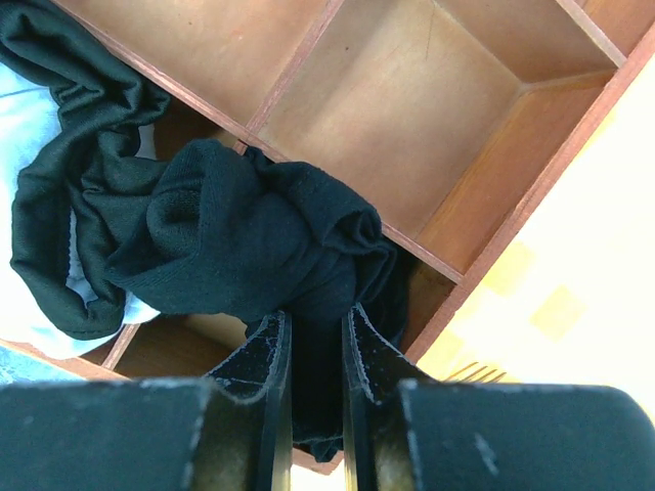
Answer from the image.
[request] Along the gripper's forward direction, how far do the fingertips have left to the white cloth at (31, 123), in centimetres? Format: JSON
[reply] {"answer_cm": 1.2}
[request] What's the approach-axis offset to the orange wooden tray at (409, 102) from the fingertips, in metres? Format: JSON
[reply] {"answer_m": 0.065}
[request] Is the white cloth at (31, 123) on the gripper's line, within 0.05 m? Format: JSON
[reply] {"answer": false}
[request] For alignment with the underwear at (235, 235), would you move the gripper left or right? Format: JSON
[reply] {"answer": "left"}
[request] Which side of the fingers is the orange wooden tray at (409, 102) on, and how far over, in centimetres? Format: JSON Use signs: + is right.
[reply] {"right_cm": 3.6}
